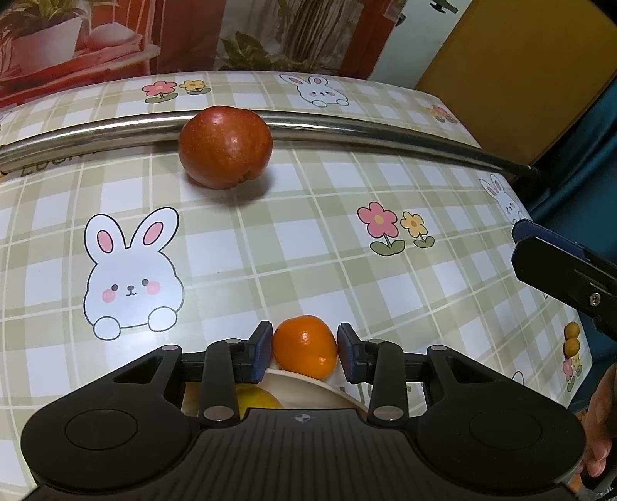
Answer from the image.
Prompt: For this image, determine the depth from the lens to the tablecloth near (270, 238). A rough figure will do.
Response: Somewhere near 20 cm.

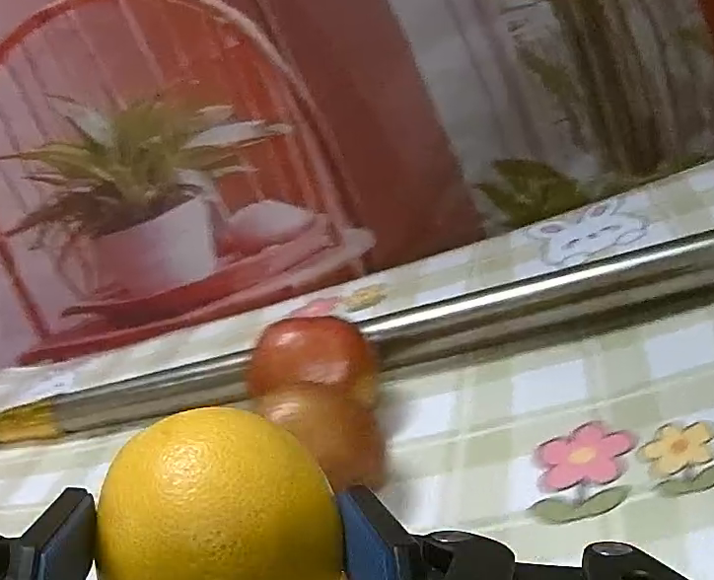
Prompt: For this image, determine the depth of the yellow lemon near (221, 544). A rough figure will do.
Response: Somewhere near 11 cm.

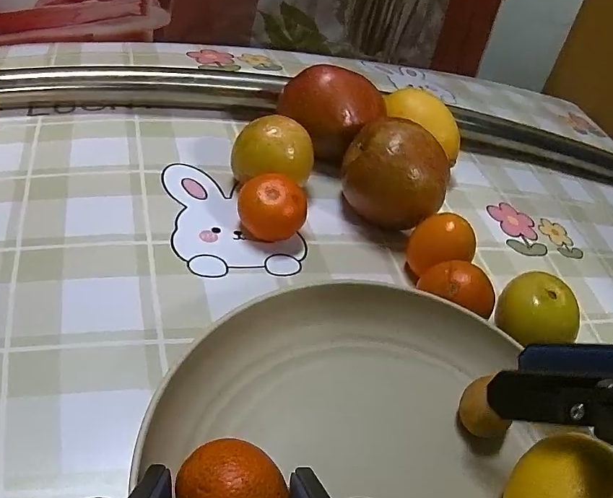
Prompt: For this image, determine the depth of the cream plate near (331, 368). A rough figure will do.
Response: Somewhere near 21 cm.

